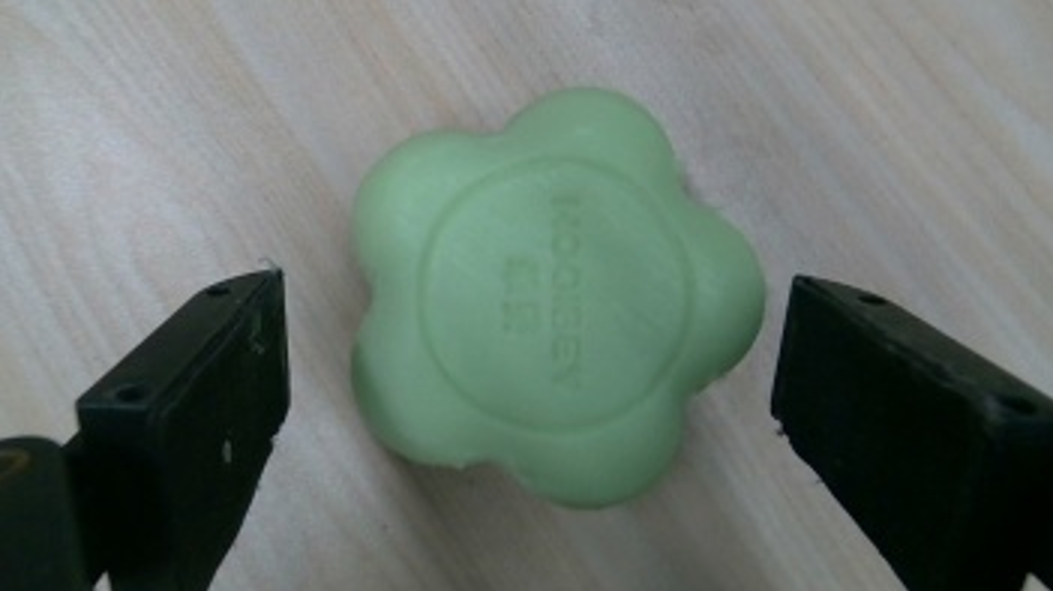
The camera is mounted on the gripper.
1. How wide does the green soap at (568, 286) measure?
58 mm
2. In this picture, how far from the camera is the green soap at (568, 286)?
93 mm
